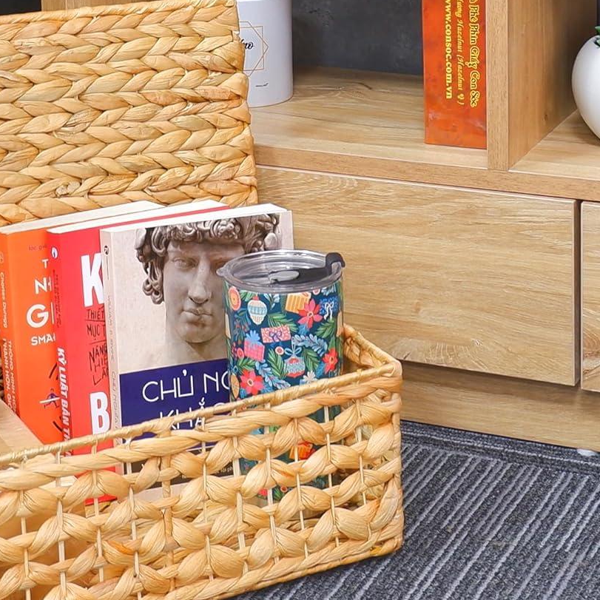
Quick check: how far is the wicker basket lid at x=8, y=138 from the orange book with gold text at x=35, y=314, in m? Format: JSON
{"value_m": 0.14}
